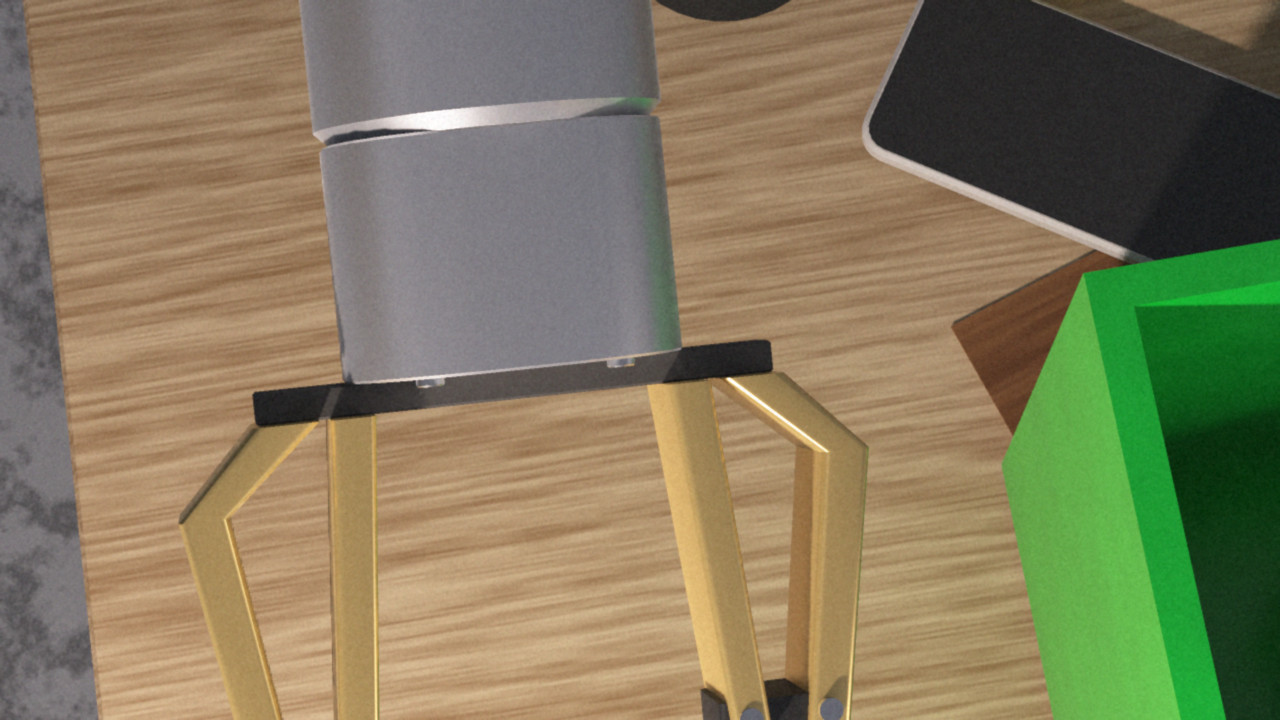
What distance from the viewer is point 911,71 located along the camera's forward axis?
85.8 centimetres

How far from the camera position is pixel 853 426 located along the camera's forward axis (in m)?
0.839

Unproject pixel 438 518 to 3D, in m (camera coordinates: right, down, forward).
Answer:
(-0.065, 0.051, 0.838)

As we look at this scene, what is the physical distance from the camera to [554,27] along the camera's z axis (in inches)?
17.54

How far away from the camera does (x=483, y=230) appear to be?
17.61 inches

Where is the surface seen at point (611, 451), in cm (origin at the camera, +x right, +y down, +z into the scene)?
(-0.9, 3.0, 84.1)

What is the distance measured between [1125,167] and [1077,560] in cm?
18.7

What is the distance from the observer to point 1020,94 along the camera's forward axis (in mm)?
854

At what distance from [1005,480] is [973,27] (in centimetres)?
15.3

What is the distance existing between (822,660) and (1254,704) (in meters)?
0.372

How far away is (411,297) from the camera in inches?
17.66

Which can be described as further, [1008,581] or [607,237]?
[1008,581]

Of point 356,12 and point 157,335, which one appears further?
point 157,335

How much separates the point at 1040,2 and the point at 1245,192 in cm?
9.3

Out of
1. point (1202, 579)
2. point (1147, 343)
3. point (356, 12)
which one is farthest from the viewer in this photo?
point (1202, 579)

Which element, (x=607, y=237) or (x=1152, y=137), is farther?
(x=1152, y=137)

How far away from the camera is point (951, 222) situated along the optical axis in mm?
855

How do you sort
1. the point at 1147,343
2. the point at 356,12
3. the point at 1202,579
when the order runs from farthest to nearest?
1. the point at 1202,579
2. the point at 1147,343
3. the point at 356,12

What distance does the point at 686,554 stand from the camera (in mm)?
485

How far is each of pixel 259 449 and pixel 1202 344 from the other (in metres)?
0.300

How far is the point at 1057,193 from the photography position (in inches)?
33.27

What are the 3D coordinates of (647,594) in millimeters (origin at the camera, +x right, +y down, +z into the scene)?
(2, 75, 829)

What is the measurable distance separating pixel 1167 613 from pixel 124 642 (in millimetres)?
373
